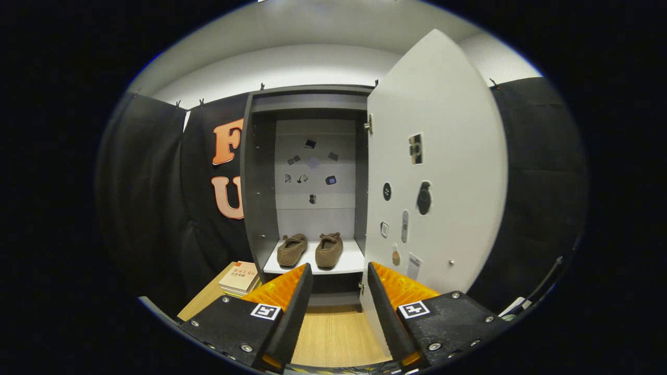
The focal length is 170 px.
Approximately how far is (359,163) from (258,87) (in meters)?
0.984

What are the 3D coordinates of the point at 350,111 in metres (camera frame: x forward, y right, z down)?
(0.474, 0.039, -0.298)

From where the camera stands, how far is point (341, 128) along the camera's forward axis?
68.4 cm

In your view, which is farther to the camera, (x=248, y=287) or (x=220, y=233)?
(x=220, y=233)

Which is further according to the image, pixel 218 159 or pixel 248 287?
pixel 218 159

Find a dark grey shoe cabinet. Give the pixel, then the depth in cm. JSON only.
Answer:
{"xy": [258, 182], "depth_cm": 48.1}

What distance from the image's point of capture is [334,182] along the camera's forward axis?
0.706m

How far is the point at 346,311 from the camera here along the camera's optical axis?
54.4 cm

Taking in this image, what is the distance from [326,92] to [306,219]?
0.557 m

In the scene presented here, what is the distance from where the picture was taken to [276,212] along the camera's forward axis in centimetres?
67.7

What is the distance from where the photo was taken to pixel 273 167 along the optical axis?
25.51 inches

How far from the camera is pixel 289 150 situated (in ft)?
2.202

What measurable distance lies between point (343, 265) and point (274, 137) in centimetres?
61.4

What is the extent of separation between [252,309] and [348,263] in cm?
48.7

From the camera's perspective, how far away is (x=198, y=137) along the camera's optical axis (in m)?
0.811

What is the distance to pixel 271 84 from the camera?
2.859ft

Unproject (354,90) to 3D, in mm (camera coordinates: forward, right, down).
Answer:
(434, 49, -366)
